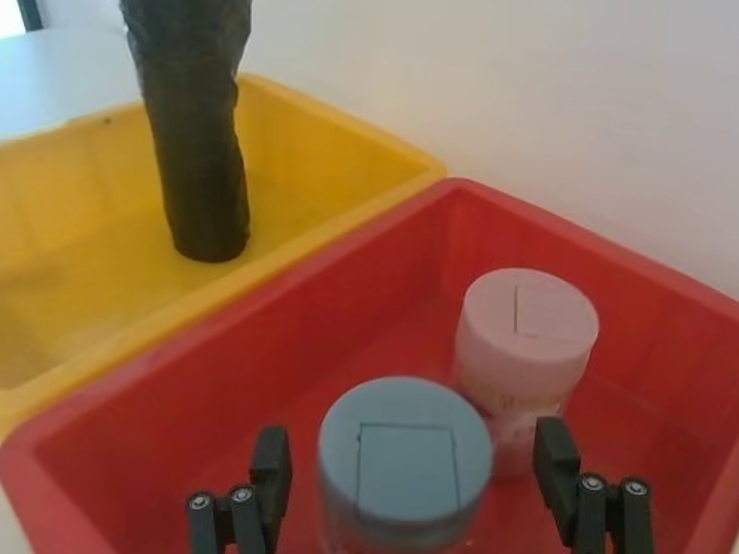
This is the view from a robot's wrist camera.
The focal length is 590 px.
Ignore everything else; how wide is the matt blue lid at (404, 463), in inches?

Around 1.9 inches.

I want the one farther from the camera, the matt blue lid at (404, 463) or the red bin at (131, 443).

The red bin.

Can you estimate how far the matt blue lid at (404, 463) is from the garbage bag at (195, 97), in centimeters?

Around 20.7 centimeters.

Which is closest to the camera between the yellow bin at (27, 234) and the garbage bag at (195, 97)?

The garbage bag.

